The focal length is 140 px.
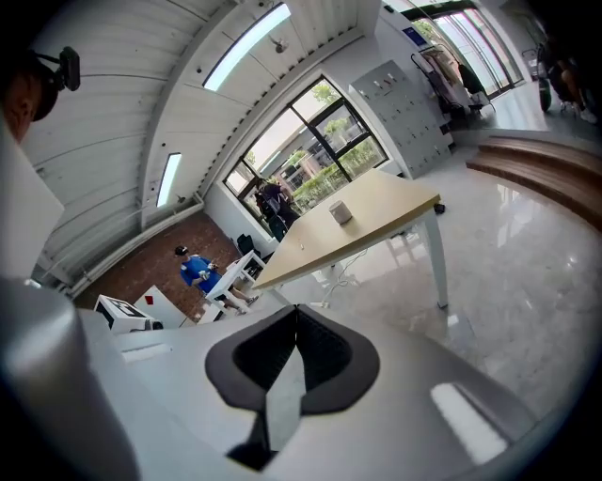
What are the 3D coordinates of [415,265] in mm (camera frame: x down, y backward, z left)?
(226, -922, -909)

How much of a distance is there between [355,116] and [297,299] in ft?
10.591

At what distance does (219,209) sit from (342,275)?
11.863 feet

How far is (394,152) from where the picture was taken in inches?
72.80

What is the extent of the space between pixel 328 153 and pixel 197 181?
122.66 inches

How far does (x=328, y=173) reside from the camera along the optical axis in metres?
2.841

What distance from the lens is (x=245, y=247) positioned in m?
3.424

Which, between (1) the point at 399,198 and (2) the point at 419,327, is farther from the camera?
(2) the point at 419,327

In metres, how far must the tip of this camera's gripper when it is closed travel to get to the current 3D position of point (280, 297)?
0.816

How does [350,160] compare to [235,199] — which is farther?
[235,199]

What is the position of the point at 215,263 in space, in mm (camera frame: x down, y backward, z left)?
(704, -3366, 2170)

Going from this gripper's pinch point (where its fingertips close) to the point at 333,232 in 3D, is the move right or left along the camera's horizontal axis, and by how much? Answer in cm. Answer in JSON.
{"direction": "right", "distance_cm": 16.7}

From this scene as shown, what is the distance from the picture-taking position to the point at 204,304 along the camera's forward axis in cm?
269.2

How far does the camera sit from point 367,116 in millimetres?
1777

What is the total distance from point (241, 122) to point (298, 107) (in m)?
1.177

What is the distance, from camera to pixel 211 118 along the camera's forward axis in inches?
64.47

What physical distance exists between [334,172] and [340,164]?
23.9cm

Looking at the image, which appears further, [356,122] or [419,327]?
[356,122]

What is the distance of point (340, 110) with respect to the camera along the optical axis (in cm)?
213.0

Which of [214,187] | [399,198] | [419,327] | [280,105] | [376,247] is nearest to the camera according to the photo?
[399,198]

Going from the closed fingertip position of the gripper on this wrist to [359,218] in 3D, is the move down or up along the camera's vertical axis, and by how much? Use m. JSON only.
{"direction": "up", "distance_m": 0.131}

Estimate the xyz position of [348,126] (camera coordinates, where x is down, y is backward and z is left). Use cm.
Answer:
(-213.8, -226.4, -95.4)

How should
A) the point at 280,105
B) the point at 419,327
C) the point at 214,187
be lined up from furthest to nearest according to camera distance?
the point at 214,187
the point at 280,105
the point at 419,327

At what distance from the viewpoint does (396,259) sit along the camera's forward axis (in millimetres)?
1104

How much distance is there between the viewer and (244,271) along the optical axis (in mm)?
2316

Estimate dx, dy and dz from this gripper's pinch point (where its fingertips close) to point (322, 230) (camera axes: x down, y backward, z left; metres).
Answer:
(-0.086, -0.674, -0.134)

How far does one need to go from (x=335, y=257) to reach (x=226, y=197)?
3.650 metres
